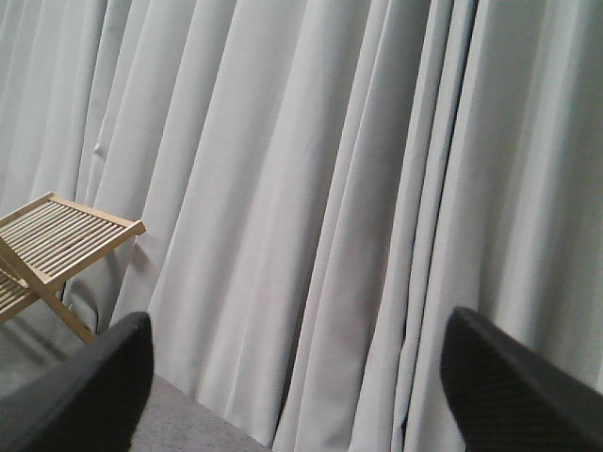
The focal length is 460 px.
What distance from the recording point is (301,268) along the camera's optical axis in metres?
0.72

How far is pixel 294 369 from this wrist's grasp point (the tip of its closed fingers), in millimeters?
601

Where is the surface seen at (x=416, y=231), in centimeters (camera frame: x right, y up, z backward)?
(14.4, -2.0, -59.2)

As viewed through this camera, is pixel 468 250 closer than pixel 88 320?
Yes

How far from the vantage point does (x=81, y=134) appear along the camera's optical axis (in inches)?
45.15

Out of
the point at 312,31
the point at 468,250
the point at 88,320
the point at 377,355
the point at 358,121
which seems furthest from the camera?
the point at 88,320

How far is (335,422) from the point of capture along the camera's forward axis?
2.102ft

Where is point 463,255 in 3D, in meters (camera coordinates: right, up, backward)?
(0.190, -0.048, -0.557)

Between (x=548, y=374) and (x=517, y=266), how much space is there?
1.583 feet

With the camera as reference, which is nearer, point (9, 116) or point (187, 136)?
point (187, 136)

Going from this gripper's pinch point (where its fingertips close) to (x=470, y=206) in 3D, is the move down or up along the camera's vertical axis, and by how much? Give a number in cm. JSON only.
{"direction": "up", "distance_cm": 4.3}

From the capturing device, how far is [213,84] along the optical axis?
0.90 meters

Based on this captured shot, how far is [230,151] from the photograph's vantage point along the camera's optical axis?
2.748 feet

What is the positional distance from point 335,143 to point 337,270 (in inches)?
8.30

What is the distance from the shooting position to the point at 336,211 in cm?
66.4

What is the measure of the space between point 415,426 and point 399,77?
0.46 m

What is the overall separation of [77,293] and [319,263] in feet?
2.22

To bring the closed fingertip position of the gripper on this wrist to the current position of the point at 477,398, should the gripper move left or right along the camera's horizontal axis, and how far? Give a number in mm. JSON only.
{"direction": "right", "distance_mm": 33}

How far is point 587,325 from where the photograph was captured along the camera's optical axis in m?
0.50

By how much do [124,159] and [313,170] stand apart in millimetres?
494

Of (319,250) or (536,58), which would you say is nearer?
(536,58)

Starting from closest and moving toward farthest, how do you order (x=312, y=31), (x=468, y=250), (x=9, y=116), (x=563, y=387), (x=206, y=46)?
(x=563, y=387)
(x=468, y=250)
(x=312, y=31)
(x=206, y=46)
(x=9, y=116)

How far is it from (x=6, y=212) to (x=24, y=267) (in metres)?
0.69

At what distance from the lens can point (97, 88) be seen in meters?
1.13

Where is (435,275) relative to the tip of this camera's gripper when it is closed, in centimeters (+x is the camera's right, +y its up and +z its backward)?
(15.8, -4.1, -44.5)

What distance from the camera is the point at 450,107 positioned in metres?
0.58

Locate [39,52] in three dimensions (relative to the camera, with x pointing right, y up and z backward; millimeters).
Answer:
(-745, 458, -1303)
